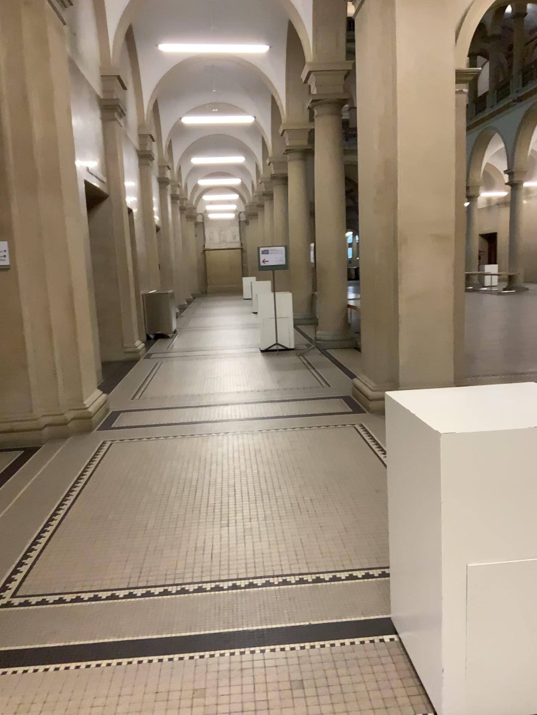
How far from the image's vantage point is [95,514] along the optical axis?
3736mm

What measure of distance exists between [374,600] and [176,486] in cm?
186

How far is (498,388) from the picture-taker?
7.52 ft

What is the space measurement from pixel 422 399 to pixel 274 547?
144 cm

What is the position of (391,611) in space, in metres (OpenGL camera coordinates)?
(0.48, -1.02, -2.37)

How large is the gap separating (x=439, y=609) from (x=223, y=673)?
88 cm

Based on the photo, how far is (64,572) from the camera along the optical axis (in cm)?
303

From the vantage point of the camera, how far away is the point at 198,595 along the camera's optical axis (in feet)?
9.08

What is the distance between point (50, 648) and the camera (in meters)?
2.43

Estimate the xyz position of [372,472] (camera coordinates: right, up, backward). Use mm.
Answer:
(736, -839, -4297)

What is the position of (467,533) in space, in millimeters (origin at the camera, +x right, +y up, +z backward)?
(600, -542, -1816)

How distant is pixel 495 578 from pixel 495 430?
18.6 inches

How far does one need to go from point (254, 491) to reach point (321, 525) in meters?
0.67

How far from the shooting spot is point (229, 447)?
495 cm

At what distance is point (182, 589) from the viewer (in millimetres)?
2824

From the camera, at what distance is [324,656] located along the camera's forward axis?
7.54 ft

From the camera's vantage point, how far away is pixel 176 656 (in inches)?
92.3
